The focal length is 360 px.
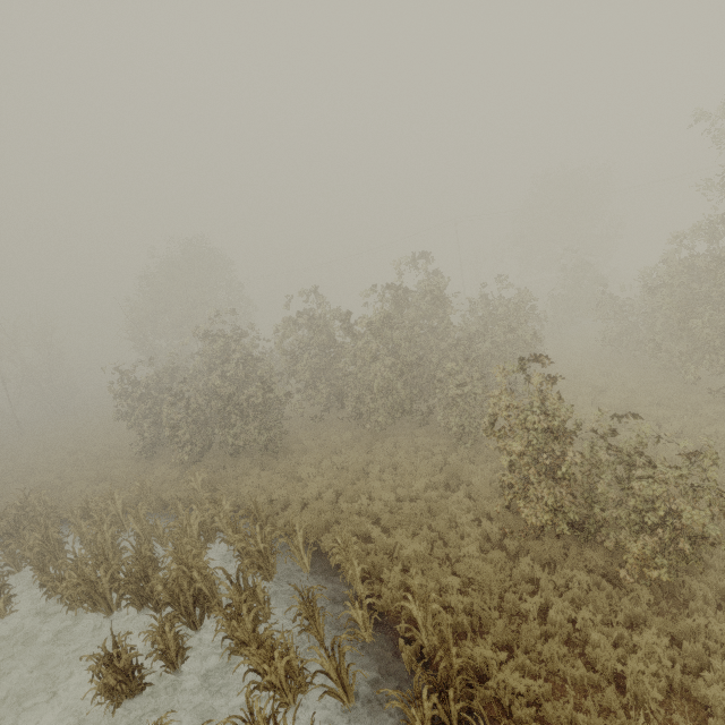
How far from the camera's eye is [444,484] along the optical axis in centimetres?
1189

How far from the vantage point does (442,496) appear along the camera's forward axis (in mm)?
11406

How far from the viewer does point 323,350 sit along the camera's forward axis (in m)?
17.8

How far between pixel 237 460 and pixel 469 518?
1139 cm

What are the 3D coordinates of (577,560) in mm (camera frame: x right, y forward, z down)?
(4504, 7605, 4147)

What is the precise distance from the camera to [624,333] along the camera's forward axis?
62.3 feet

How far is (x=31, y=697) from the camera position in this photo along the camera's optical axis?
8180 mm

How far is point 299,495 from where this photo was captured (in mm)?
12680

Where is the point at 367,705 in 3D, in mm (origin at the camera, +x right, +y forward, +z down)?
(89, 6352, 6004)

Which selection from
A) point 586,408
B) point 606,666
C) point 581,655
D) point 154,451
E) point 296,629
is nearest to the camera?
point 606,666

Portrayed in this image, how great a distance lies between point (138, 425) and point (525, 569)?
20254 mm

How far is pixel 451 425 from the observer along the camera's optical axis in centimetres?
1365

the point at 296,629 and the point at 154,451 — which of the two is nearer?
the point at 296,629

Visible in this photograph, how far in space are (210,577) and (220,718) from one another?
2.59 meters

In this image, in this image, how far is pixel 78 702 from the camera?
307 inches

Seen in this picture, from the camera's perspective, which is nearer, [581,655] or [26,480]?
[581,655]

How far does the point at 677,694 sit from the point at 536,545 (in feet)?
9.70

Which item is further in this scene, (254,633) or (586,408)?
(586,408)

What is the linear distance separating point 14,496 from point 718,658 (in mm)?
24844

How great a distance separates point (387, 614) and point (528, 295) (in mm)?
14453

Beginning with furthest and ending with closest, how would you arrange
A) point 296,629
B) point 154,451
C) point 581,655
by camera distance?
point 154,451 > point 296,629 > point 581,655
